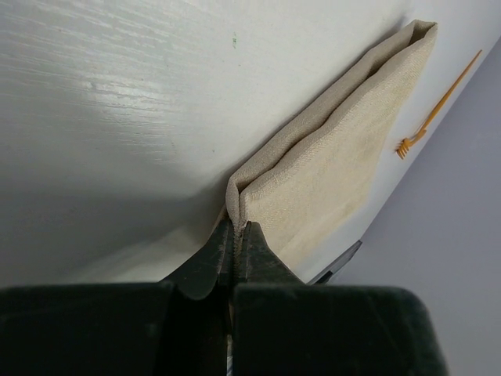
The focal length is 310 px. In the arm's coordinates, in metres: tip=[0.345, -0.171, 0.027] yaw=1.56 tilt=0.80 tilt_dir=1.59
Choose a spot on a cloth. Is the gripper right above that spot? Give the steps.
Cloth: pixel (300, 187)
Going straight down, the gripper lands at: (222, 210)
Error right in the picture ≈ 0.067 m
Error up in the picture ≈ -0.036 m (measured in the arm's xy plane; from this camera angle, the point appears above the landing spot)
Picture right, in the arm's axes = (cos(yaw), sin(yaw)) = (cos(1.56), sin(1.56)) = (0.011, 1.000)
Picture up, in the arm's axes = (-sin(yaw), cos(yaw)) = (-1.000, 0.011)
Move = error right × picture right + error up × picture up = 0.067 × (0.011, 1.000) + (-0.036) × (-1.000, 0.011) = (0.037, 0.067) m
Target = tip + move = (0.345, -0.171) + (0.037, 0.067) = (0.382, -0.104) m
Distance to move = √(0.037² + 0.067²) = 0.077 m
Lined up (within 0.02 m)? 0.077 ≥ 0.02, so no
